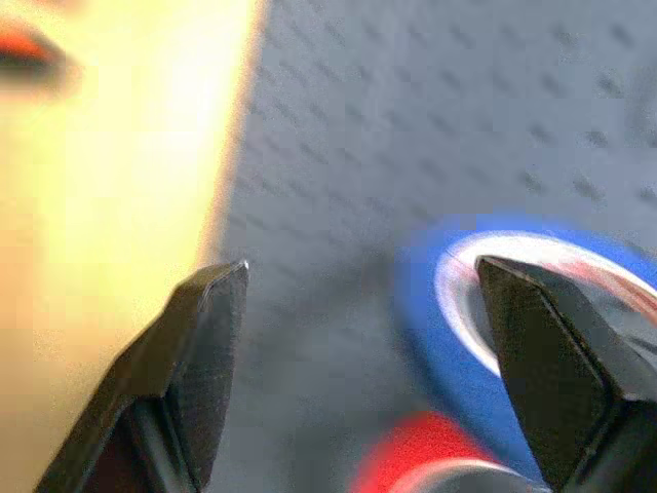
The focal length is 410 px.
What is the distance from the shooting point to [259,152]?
27.3 cm

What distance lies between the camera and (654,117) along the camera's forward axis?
18.8 cm

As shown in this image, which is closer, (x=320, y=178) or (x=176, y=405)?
(x=176, y=405)

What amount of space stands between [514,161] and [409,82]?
0.076 m

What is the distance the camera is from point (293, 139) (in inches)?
10.39

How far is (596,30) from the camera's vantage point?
0.199m

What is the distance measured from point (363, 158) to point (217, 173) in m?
0.105

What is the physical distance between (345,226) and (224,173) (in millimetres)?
98

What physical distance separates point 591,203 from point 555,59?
77mm

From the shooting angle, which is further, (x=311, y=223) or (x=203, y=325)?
(x=311, y=223)

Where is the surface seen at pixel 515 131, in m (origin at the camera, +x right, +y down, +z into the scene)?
(0.101, -0.060, 0.211)

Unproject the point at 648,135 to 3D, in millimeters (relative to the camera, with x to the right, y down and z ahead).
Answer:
(153, -52, 188)

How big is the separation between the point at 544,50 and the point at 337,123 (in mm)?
118

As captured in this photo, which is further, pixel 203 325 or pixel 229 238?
pixel 229 238

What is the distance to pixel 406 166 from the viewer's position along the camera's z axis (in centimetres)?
23.4

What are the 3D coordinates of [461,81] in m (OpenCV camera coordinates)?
(0.077, -0.091, 0.224)

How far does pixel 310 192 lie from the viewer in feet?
0.841

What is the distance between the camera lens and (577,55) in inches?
7.93

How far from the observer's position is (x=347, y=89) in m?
0.251

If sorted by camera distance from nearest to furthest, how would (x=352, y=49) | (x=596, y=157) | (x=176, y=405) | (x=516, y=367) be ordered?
(x=176, y=405) < (x=516, y=367) < (x=596, y=157) < (x=352, y=49)

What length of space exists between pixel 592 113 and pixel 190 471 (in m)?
0.227

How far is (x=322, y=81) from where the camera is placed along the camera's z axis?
258 millimetres

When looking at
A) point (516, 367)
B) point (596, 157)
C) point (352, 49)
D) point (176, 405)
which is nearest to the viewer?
point (176, 405)
